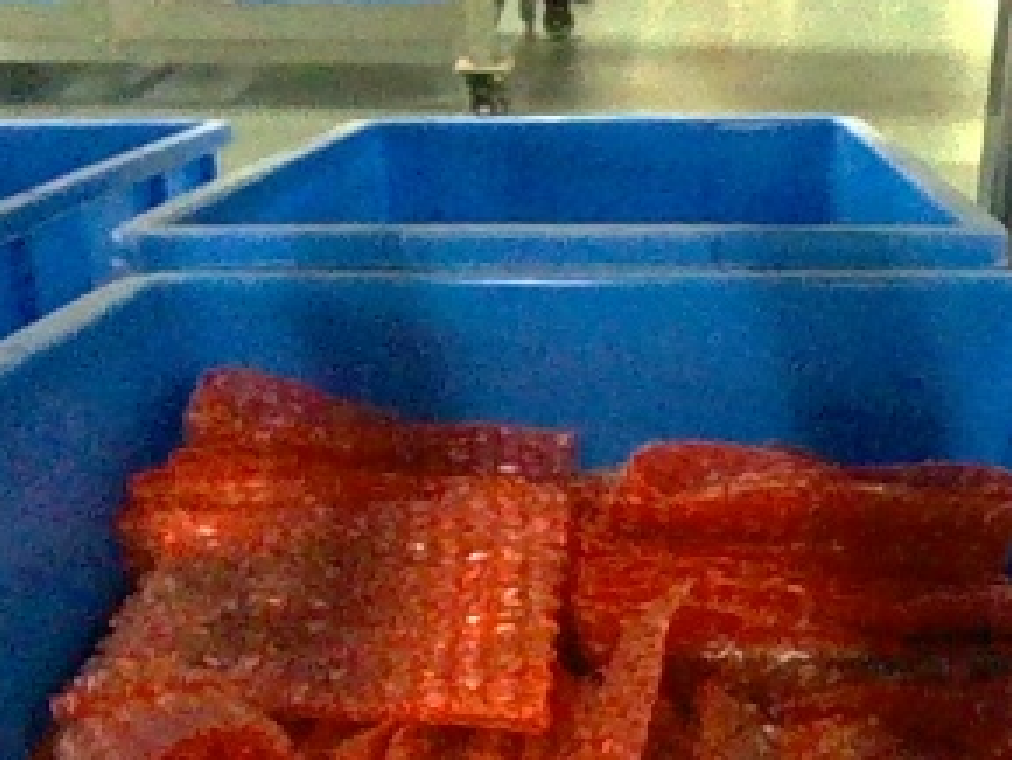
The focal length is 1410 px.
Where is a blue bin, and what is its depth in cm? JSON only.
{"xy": [534, 194], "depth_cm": 97.3}
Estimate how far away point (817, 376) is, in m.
0.53
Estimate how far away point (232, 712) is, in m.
0.34
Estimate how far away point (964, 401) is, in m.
0.53
